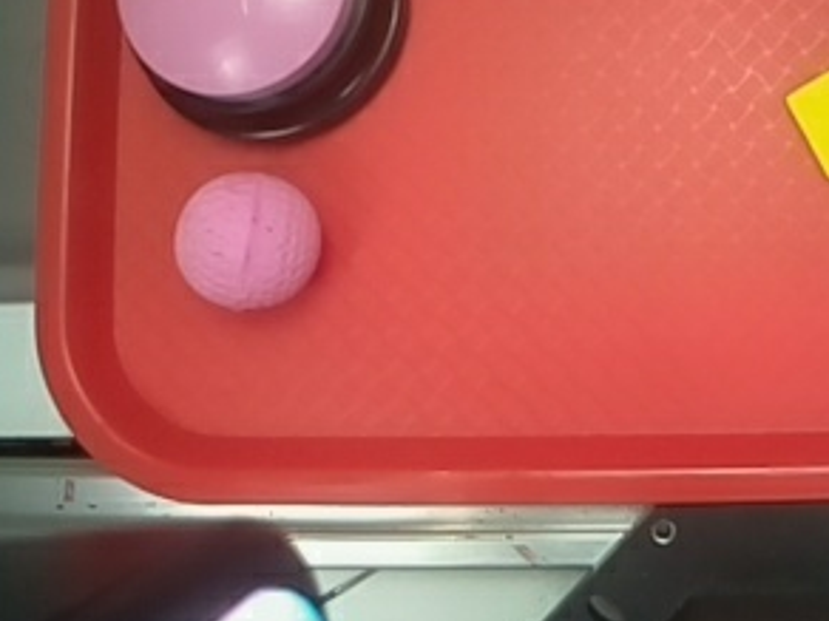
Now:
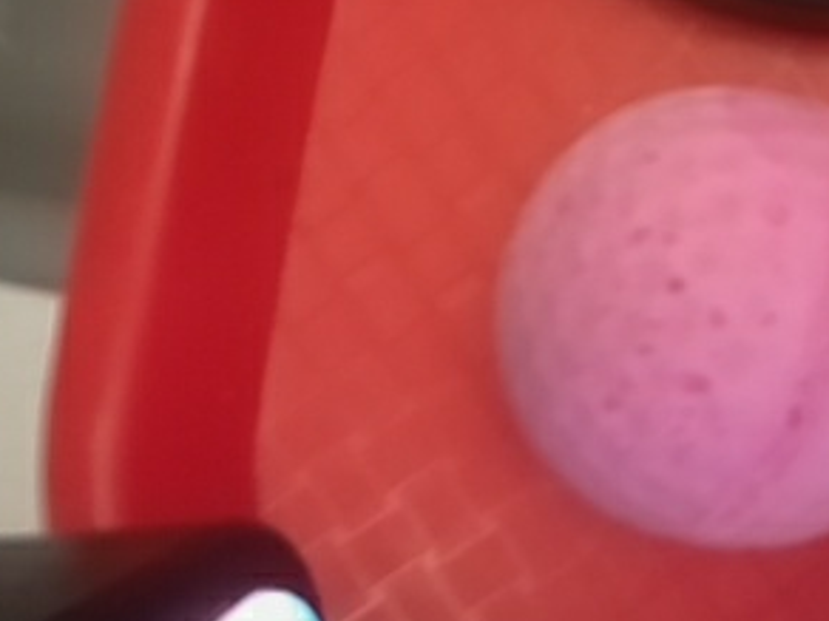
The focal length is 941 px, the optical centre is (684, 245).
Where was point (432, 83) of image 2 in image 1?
[154, 197]
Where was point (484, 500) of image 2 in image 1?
[206, 342]
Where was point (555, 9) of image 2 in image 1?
[192, 160]
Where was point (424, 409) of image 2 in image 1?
[177, 316]
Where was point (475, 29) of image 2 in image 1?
[165, 174]
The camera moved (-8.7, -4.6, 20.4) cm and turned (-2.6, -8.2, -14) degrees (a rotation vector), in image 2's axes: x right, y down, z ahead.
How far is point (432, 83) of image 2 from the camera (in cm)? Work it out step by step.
In image 1: (154, 197)
Lens distortion: too large to triangulate
Depth by eye ≈ 11.2 cm
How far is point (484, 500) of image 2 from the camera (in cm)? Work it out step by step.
In image 1: (206, 342)
Lens distortion: too large to triangulate
Depth by eye ≈ 11.1 cm
